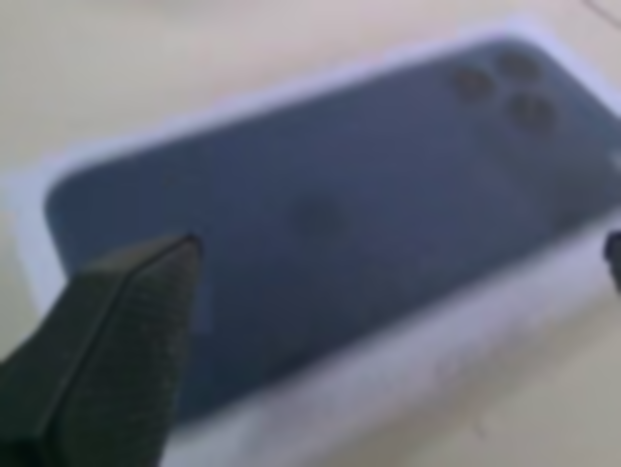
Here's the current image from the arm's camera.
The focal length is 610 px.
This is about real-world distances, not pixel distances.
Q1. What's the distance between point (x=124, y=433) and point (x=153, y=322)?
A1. Looks like 1.5 cm.

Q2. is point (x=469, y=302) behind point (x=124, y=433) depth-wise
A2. Yes.

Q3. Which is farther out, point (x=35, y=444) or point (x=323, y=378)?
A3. point (x=323, y=378)

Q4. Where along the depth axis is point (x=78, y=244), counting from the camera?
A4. It's 15.1 cm away.

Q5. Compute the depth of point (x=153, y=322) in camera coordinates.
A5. The camera is 8.1 cm from point (x=153, y=322).

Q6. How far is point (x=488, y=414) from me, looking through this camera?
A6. I'd say 14.1 cm.

